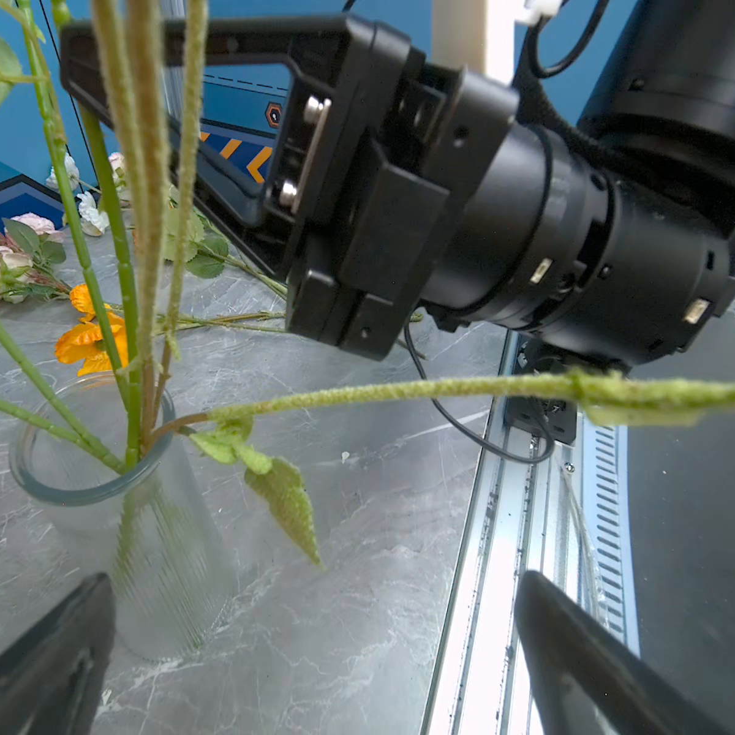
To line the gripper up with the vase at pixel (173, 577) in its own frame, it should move 78 millimeters left and 118 millimeters down.
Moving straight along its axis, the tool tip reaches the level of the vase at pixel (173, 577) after 95 millimeters.
